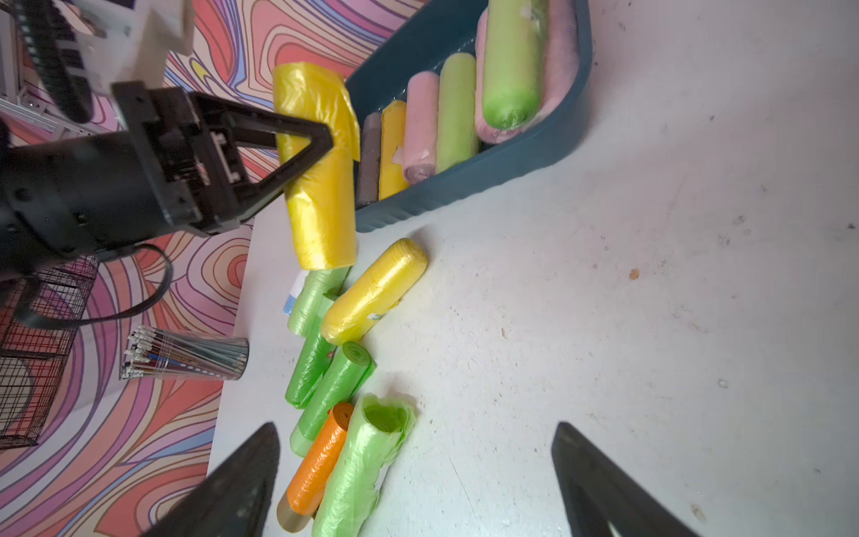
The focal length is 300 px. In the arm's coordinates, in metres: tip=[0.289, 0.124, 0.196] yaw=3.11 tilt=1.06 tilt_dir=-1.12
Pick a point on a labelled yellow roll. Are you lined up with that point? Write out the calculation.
Labelled yellow roll: pixel (395, 271)
Spot straight below the gripper: (575, 426)
Offset right in the picture ≈ -0.152 m
Offset up in the picture ≈ 0.144 m
Picture right, in the arm's axes = (cos(yaw), sin(yaw)) = (cos(3.11), sin(3.11)) = (-1.000, 0.032)
Picture up, in the arm's axes = (-sin(yaw), cos(yaw)) = (-0.032, -1.000)
Move = offset right * picture right + offset up * picture up = -0.152 * (-1.000, 0.032) + 0.144 * (-0.032, -1.000) = (0.147, -0.149) m
Target = tip + move = (0.289, 0.124) + (0.147, -0.149) = (0.436, -0.025) m
Length of the move = sqrt(0.147^2 + (-0.149)^2) = 0.209 m
Lined up (within 0.02 m)? 0.209 >= 0.02, so no
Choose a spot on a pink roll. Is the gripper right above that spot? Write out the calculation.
Pink roll: pixel (422, 94)
Spot straight below the gripper: (575, 426)
Offset right in the picture ≈ -0.092 m
Offset up in the picture ≈ 0.342 m
Picture right, in the arm's axes = (cos(yaw), sin(yaw)) = (cos(3.11), sin(3.11)) = (-1.000, 0.032)
Picture up, in the arm's axes = (-sin(yaw), cos(yaw)) = (-0.032, -1.000)
Move = offset right * picture right + offset up * picture up = -0.092 * (-1.000, 0.032) + 0.342 * (-0.032, -1.000) = (0.081, -0.345) m
Target = tip + move = (0.289, 0.124) + (0.081, -0.345) = (0.370, -0.221) m
Length of the move = sqrt(0.081^2 + (-0.345)^2) = 0.354 m
Lined up (within 0.02 m)? 0.354 >= 0.02, so no
